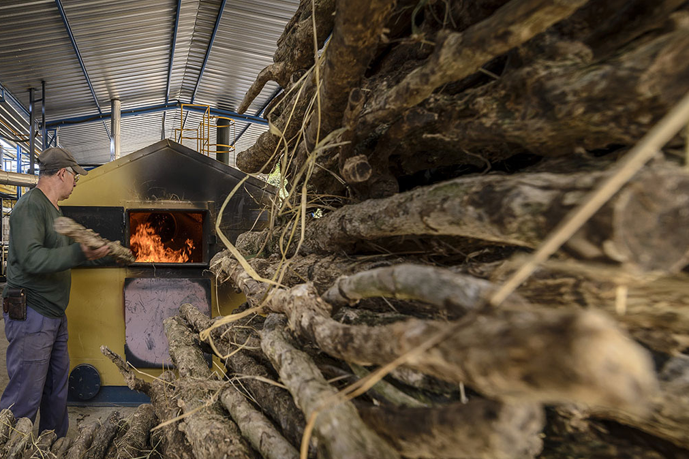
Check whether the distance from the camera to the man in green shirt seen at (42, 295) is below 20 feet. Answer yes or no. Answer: Yes.
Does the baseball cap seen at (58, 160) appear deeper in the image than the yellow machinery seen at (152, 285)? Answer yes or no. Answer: No.
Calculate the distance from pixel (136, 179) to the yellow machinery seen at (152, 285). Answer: Looks like 2.5 feet.
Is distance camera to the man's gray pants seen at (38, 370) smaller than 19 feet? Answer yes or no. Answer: Yes.
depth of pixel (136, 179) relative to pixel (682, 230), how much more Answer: By about 8.0 feet.
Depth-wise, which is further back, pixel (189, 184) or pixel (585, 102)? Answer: That's pixel (189, 184).
